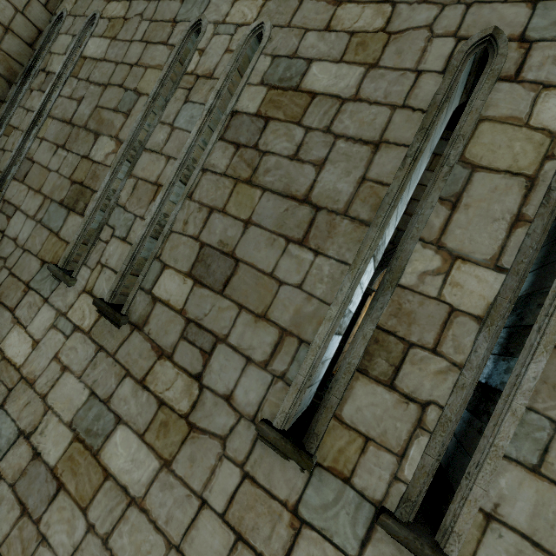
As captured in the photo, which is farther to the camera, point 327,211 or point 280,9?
point 280,9

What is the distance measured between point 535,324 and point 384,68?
2383 millimetres

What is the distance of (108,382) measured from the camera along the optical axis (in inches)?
106

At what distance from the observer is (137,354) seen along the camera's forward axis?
2721 millimetres

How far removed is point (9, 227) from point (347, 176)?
4688 millimetres

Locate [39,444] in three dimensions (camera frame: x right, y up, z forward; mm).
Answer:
(-2275, -1587, 2652)

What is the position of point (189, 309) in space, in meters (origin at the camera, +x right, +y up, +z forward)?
(-0.84, -0.30, 2.65)

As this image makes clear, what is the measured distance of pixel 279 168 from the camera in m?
2.64

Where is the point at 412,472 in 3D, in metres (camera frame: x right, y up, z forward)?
(0.87, -1.26, 1.81)

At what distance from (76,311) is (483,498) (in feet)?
12.8

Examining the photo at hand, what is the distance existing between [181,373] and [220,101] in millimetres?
2932

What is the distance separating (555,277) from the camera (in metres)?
1.80

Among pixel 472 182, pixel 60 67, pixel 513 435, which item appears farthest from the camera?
pixel 60 67

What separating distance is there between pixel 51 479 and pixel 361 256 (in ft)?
11.0

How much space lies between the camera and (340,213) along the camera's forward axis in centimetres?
235

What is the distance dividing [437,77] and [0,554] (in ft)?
17.9

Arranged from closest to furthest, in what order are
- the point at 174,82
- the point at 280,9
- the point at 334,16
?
the point at 334,16
the point at 280,9
the point at 174,82

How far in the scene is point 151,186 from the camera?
317cm

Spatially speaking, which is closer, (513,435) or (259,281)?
(513,435)

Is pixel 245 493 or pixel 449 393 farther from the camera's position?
pixel 245 493

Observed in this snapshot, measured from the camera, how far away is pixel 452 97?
2344 mm

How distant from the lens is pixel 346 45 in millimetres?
2666

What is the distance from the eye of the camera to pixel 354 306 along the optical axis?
251 cm
